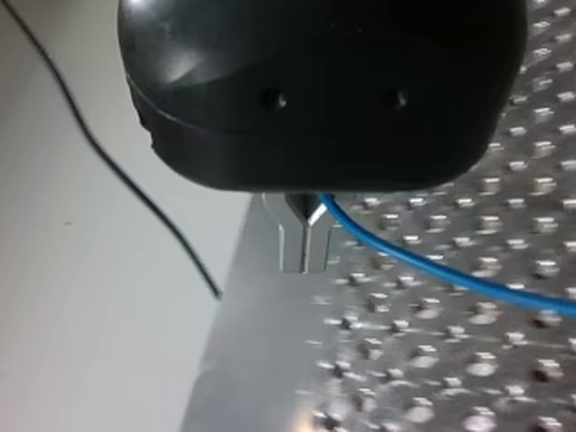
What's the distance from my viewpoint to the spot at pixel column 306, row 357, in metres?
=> 0.222 metres.
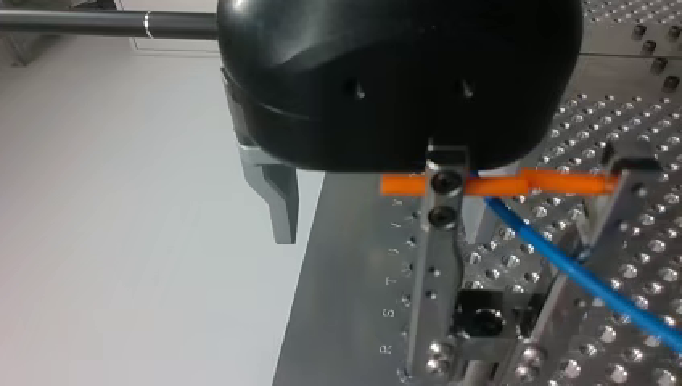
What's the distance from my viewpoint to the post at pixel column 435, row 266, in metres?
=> 0.082 metres.
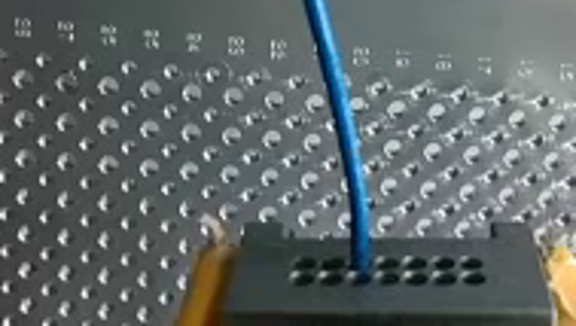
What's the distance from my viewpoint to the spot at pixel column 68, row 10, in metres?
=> 0.441 metres.
